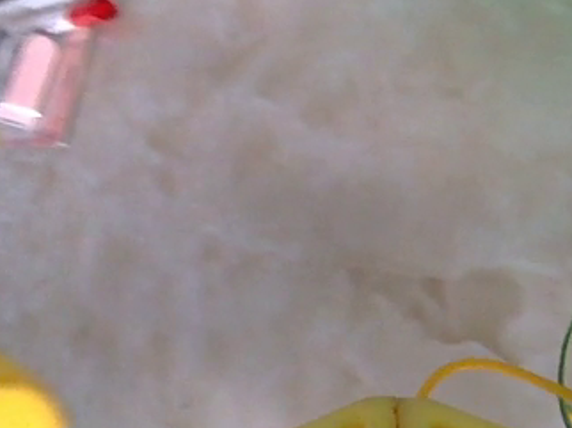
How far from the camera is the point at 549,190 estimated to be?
0.677 feet

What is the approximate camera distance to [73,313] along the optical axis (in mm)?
422

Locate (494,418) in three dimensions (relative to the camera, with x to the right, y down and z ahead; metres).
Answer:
(0.063, 0.062, 0.207)

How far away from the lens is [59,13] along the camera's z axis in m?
0.49

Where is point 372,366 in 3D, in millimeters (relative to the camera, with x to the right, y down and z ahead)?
(31, 54, 247)

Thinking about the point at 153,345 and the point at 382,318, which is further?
the point at 153,345

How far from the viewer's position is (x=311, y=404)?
10.46 inches

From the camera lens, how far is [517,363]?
0.671 ft

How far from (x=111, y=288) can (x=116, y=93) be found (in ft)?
0.41

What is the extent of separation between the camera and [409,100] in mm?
259

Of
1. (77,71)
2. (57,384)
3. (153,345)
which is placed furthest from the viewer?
(77,71)

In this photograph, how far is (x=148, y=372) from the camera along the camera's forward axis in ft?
1.15

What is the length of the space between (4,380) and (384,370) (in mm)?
116

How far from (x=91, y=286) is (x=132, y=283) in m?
0.04

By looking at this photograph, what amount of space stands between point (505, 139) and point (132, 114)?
0.847 ft

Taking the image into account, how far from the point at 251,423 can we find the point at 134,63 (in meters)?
0.24

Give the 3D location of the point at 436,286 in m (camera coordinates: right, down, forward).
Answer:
(0.051, 0.025, 0.233)

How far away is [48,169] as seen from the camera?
0.49 m

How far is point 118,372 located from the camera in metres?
0.37

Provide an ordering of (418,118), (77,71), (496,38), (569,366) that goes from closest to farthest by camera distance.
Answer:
(569,366)
(496,38)
(418,118)
(77,71)

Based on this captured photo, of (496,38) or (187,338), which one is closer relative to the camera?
(496,38)

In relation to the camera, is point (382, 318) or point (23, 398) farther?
point (382, 318)

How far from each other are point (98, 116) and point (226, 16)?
0.423ft
